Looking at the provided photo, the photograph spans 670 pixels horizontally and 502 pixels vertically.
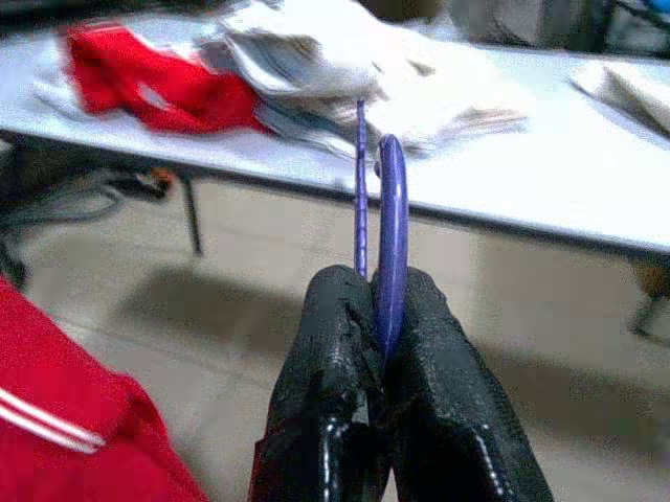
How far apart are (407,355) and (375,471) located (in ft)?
0.057

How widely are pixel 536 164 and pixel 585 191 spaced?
0.053 m

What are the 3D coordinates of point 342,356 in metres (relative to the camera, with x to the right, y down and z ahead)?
(0.001, 0.016, 0.062)

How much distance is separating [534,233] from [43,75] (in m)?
0.530

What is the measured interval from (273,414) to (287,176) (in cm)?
29.8

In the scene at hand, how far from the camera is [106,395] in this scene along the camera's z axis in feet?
0.776

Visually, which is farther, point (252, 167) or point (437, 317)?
point (252, 167)

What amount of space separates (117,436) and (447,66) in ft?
1.665

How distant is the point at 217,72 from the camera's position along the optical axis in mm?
409

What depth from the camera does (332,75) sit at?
0.346 metres

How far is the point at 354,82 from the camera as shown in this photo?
36.9 centimetres

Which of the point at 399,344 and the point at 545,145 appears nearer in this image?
the point at 399,344

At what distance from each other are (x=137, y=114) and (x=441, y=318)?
1.497 ft

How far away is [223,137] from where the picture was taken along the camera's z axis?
40.5 cm

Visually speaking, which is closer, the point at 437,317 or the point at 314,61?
the point at 437,317

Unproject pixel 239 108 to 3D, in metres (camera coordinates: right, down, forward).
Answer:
(-0.094, -0.135, 0.405)

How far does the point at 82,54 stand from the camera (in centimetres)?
42.7

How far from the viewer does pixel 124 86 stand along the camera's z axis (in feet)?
1.423

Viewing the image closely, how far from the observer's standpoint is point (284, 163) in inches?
14.34

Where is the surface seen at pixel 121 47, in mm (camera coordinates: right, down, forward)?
(-223, -208, 434)

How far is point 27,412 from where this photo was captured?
199 millimetres
